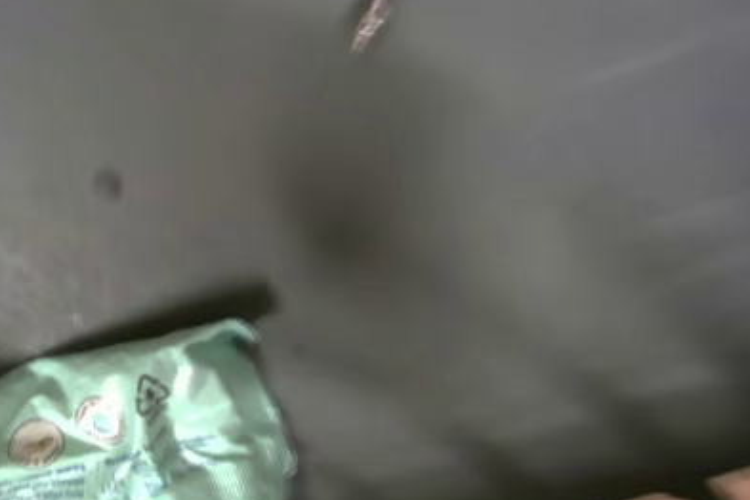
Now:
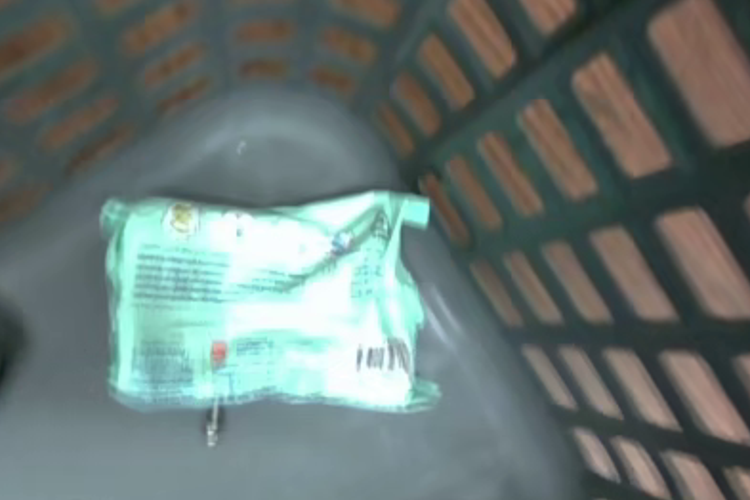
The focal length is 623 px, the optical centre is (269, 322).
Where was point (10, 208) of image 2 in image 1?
out of view
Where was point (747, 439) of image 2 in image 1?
out of view
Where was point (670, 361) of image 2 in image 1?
out of view
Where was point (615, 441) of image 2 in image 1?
out of view
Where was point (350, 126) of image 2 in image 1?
out of view
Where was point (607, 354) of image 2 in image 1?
out of view
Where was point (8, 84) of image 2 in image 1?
out of view
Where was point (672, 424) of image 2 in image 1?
out of view
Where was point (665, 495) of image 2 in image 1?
out of view
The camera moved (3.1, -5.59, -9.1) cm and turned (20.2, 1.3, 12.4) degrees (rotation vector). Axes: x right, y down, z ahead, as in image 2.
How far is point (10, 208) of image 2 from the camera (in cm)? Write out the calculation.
Same point in image 1: out of view, so can't triangulate
Depth: about 21.2 cm
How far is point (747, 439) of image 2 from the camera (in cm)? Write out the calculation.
Same point in image 1: out of view, so can't triangulate
Depth: about 14.5 cm
